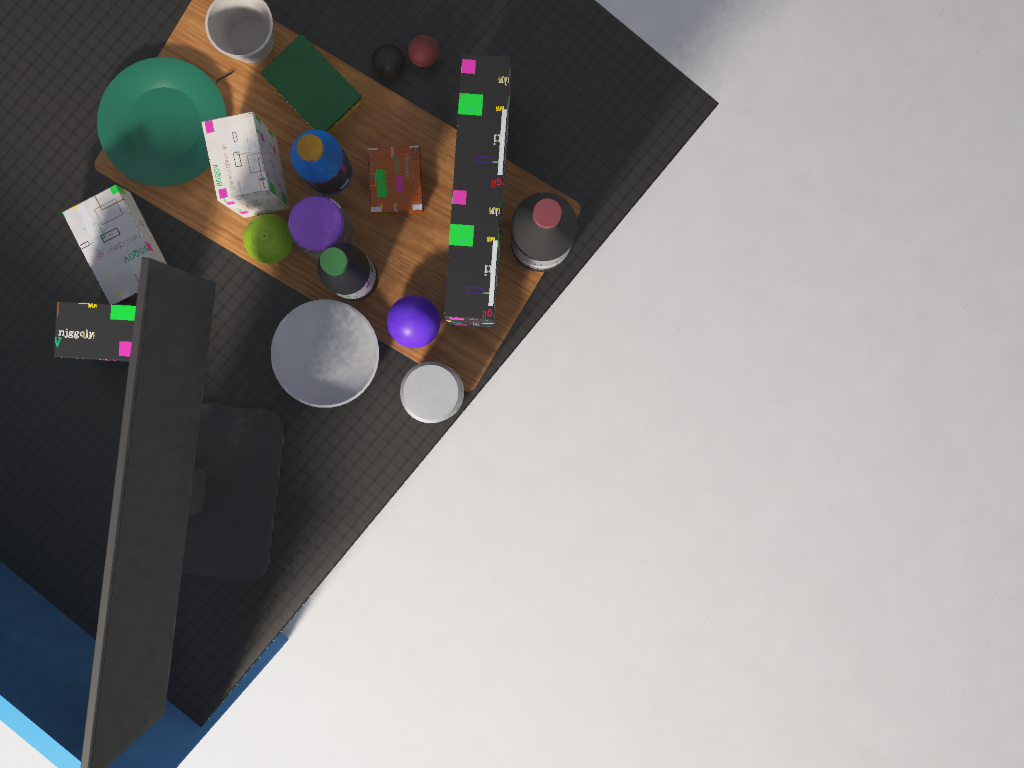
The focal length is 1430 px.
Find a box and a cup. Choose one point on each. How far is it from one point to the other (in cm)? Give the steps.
Box: pixel (395, 180), depth ≈ 179.3 cm
Cup: pixel (241, 29), depth ≈ 181.9 cm
Gap in the image plane ≈ 27.9 cm
Depth gap = 181.9 - 179.3 = 2.6 cm
Straight-line distance = √(gap in the image plane² + depth gap²) = √(27.9² + 2.6²) = 28.0 cm
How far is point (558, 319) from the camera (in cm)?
251.4
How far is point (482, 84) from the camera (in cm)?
161.4
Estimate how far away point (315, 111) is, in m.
1.795
